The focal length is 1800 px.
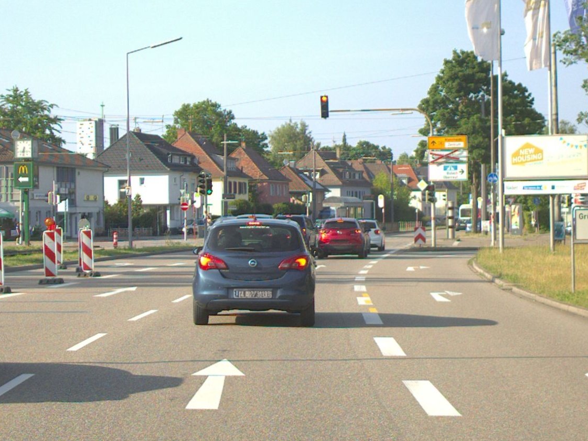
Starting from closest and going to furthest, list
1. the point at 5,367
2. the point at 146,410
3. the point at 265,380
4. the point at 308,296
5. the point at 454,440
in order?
the point at 454,440 < the point at 146,410 < the point at 265,380 < the point at 5,367 < the point at 308,296

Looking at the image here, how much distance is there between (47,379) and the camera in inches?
646

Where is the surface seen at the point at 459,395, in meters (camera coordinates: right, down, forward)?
(1.41, 1.48, 15.35)

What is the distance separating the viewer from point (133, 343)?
21.1 m

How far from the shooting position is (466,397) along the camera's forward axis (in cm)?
1537

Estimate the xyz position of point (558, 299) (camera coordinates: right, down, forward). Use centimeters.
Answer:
(491, 146, 3359)

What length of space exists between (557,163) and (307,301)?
42.1 m

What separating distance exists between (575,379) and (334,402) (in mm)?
3175

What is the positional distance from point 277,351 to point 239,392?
4.71m

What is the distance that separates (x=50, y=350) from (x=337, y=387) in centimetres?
490

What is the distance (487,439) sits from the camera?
12314 mm

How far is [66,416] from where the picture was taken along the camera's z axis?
535 inches

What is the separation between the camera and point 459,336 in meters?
23.1

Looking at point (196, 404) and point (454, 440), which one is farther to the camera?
point (196, 404)

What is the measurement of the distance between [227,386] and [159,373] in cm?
169

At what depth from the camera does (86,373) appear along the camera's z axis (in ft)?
56.2

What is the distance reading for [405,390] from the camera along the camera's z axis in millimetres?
15843

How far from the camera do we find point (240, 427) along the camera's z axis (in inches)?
510

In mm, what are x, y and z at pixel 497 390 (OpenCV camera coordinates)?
(1789, 1485, 15887)

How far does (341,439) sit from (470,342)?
9.68 m

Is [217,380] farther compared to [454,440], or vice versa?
[217,380]

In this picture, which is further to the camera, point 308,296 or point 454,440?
point 308,296

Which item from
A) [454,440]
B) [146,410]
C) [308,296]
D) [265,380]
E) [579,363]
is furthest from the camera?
[308,296]
